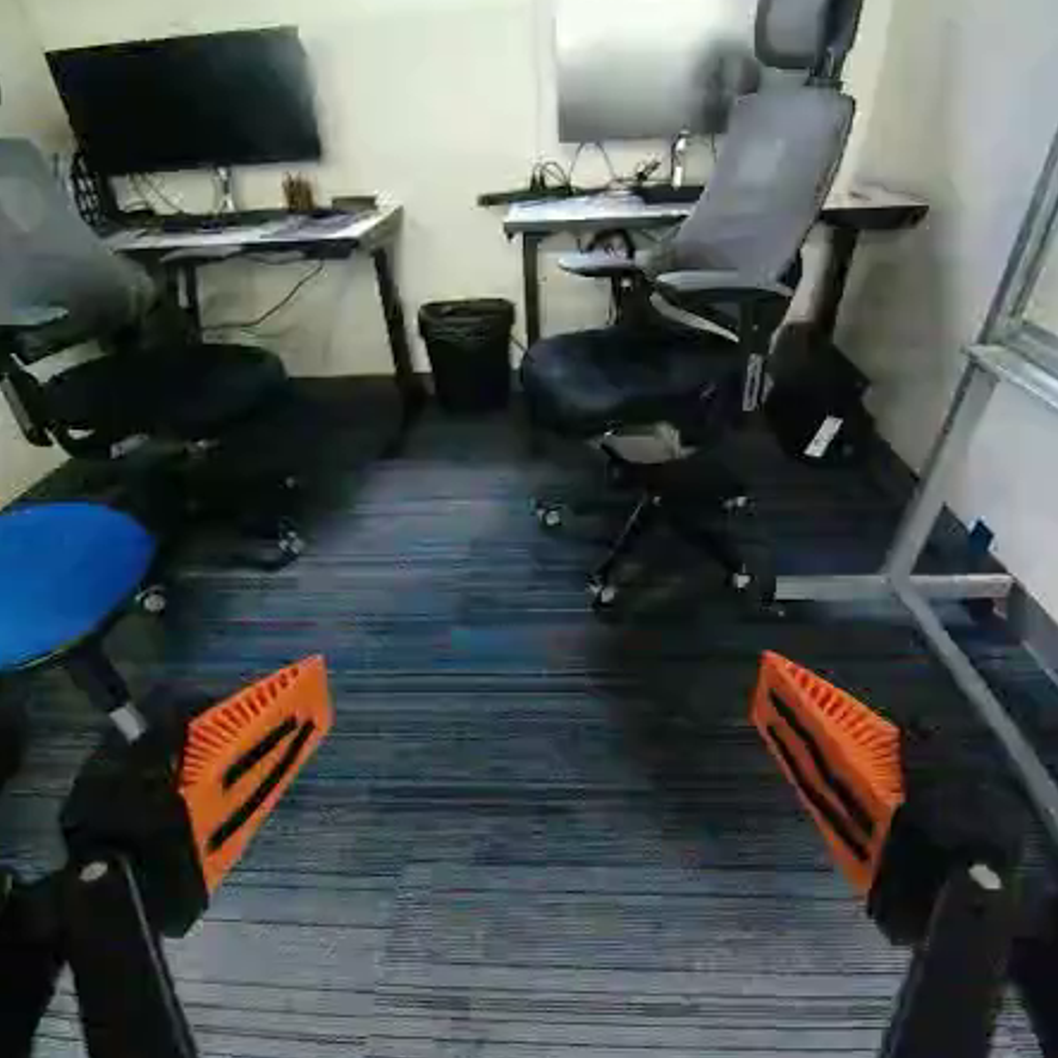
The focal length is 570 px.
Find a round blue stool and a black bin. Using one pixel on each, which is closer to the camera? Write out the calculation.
Round blue stool: at (39, 576), depth ≈ 75.9 cm
Black bin: at (464, 335), depth ≈ 218.1 cm
Depths: 75.9 < 218.1
Answer: round blue stool
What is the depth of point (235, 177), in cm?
206.3
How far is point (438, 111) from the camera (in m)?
1.921
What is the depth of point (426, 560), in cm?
160.0
